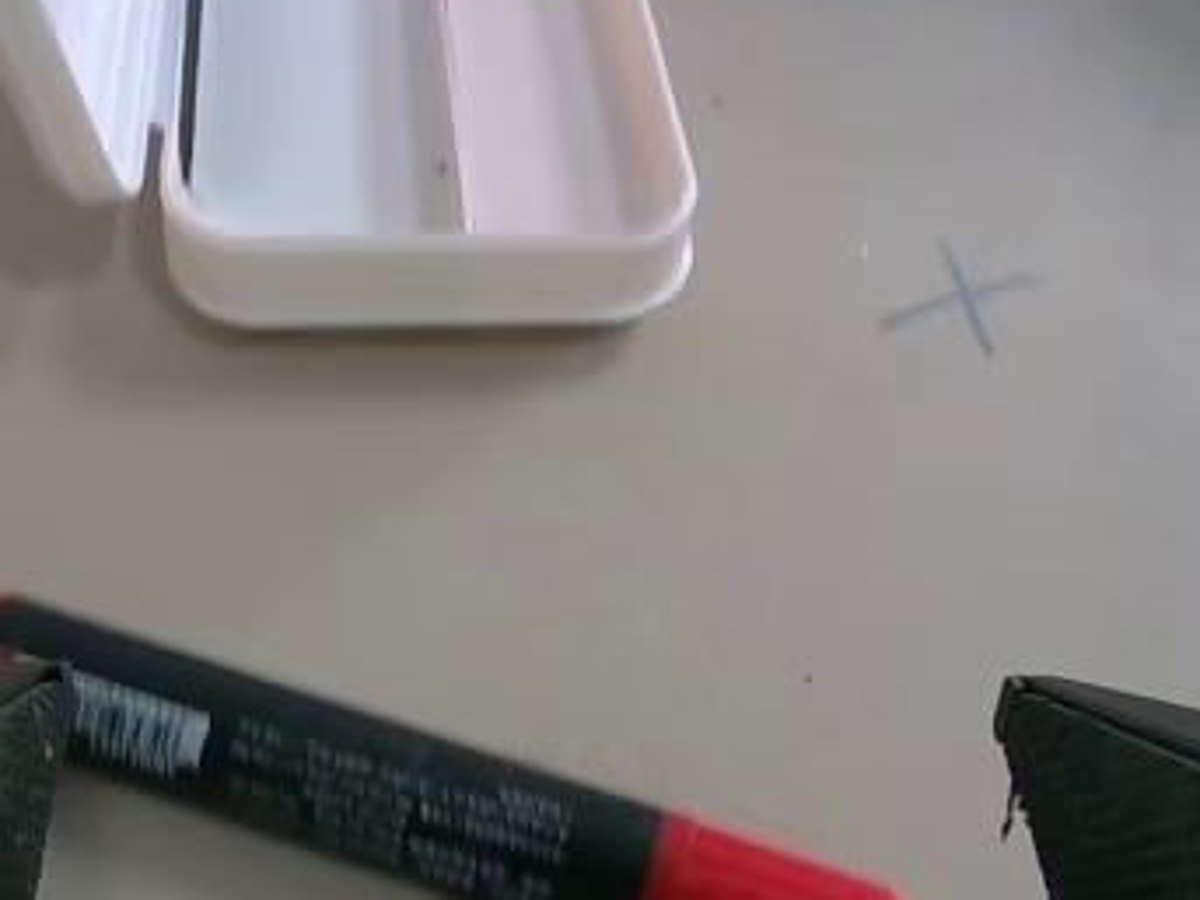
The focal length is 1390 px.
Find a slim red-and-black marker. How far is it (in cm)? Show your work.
Location: (582, 863)
Endpoints: (403, 877), (446, 744)
Size in the image = √((446 - 403)² + (877 - 744)²) = 140 px
True size ≈ 1.6 cm
Depth = focal length × true size / size in the image = 1390 × 1.6 / 140 = 15.9 cm
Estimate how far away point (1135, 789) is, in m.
0.08
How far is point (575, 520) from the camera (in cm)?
19.7
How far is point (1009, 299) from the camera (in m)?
0.23
